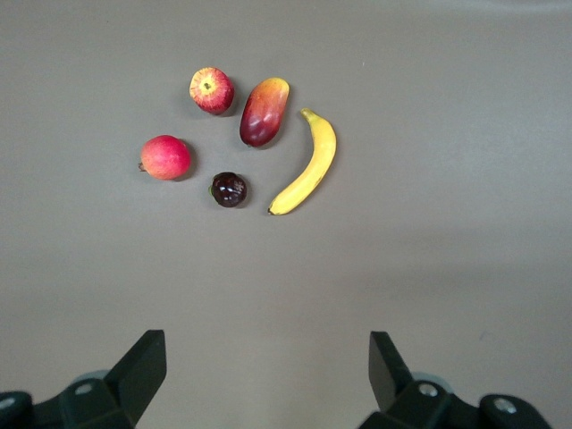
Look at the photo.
The image puts the spot at x=492, y=322 at a depth of 24 inches.
Seen from the camera, the spot at x=470, y=105 lies at a depth of 23 inches.
The range from the camera to the spot at x=228, y=414 is 26 inches.
The depth of the spot at x=237, y=365 is 26 inches.
